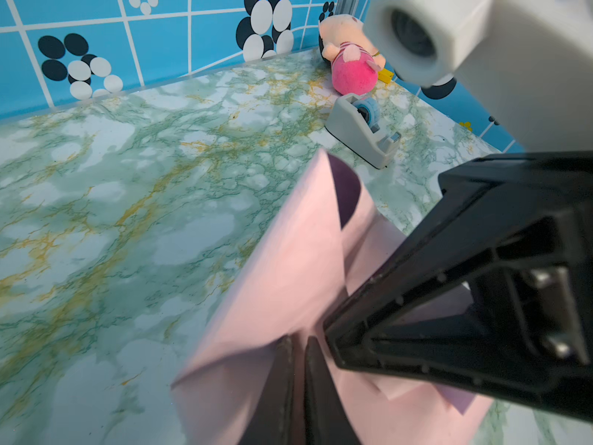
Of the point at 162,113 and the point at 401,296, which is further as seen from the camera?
the point at 162,113

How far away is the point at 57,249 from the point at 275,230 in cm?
25.3

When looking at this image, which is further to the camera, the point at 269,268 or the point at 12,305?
the point at 12,305

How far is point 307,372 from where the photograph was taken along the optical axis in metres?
0.077

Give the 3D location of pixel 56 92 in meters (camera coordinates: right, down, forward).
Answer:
(-0.319, -0.162, 0.322)

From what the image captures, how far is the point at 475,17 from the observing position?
0.206 ft

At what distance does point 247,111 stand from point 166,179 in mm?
169

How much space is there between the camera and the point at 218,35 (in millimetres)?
425

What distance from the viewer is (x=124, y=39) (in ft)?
1.104

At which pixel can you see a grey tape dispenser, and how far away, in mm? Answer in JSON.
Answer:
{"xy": [361, 127], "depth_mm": 360}

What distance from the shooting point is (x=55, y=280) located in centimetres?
21.0

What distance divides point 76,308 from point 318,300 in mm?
217

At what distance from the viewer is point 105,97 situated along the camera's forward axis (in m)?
0.337

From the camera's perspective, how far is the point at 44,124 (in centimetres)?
28.7

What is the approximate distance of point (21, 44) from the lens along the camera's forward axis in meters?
0.275

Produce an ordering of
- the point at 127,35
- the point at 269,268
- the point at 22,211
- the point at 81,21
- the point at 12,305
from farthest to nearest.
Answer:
the point at 127,35, the point at 81,21, the point at 22,211, the point at 12,305, the point at 269,268

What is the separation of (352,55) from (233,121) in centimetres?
23.6

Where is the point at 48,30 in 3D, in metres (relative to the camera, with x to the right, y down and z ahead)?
(-0.294, -0.211, 0.282)
